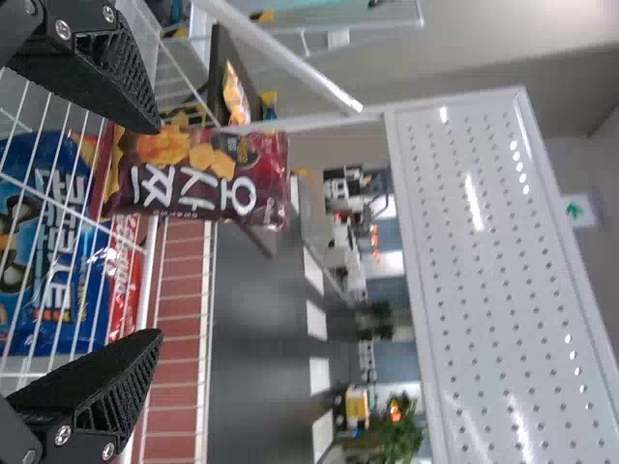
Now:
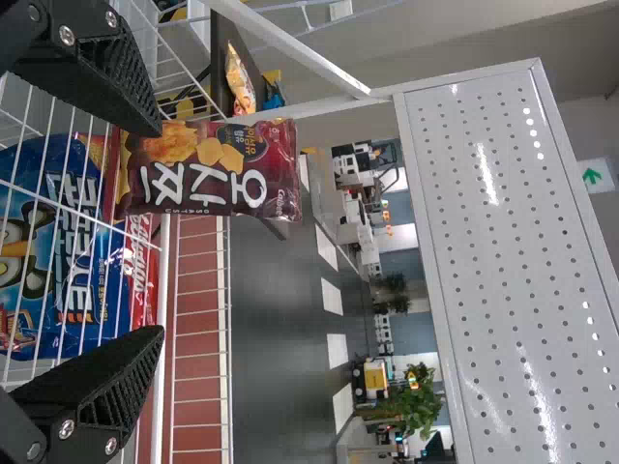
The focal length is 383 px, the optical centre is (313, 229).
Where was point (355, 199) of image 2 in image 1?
[344, 224]
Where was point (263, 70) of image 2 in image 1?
[260, 91]
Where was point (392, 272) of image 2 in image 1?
[377, 298]
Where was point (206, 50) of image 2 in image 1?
[205, 68]
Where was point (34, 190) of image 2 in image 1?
[21, 182]
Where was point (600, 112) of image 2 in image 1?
[582, 150]
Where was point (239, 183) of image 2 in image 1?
[229, 189]
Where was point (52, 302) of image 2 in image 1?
[29, 298]
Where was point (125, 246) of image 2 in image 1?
[109, 246]
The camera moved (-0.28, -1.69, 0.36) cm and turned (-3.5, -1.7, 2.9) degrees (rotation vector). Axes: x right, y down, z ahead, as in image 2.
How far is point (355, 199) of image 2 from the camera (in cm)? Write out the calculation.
Same point in image 1: (344, 224)
Lens distortion: small
Corrected for the turn = (344, 224) rotated by (3.5, 1.7, -2.9) degrees = (355, 199)
Parallax in x = 355 - 355 = 0 px, too small to triangulate
Depth by eye ~ 765.0 cm
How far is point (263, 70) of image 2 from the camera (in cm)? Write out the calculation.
Same point in image 1: (260, 91)
Lens distortion: small
Corrected for the turn = (260, 91) rotated by (3.5, 1.7, -2.9) degrees = (263, 67)
Parallax in y = 67 - 70 = -3 px, too small to triangulate
Depth by eye ~ 209.6 cm
